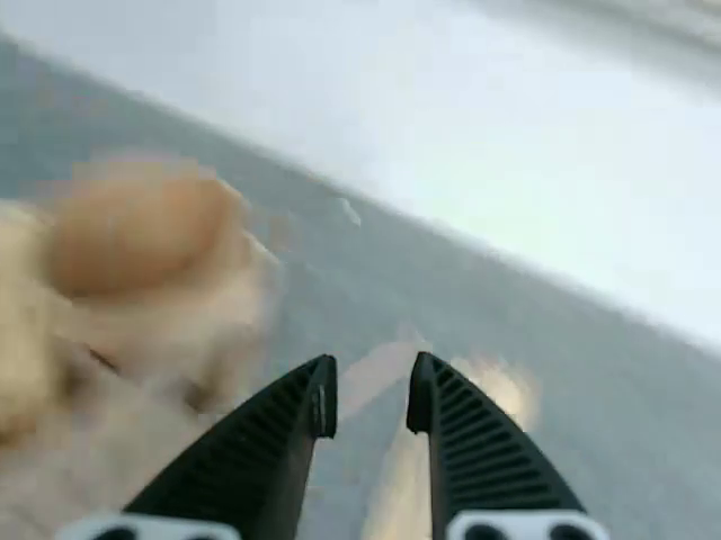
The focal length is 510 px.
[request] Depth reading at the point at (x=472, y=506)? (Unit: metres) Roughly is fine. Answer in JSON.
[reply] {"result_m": 0.08}
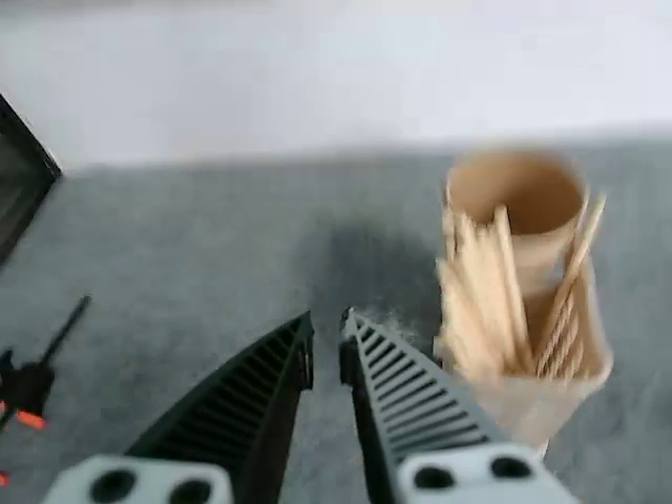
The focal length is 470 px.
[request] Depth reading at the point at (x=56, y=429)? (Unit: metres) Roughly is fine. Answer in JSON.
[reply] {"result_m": 0.42}
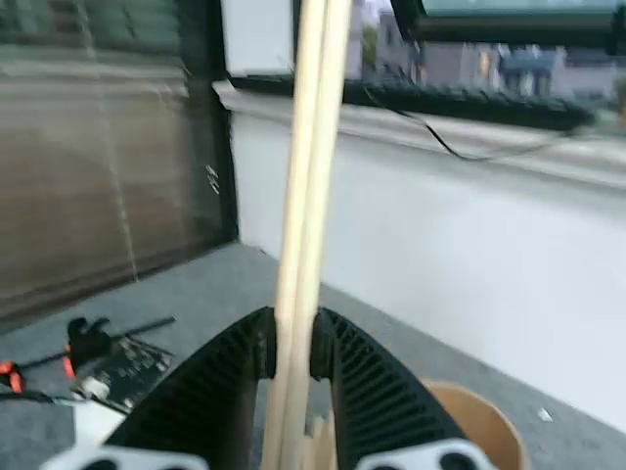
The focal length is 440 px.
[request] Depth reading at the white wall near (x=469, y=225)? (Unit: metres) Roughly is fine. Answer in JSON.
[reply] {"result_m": 0.48}
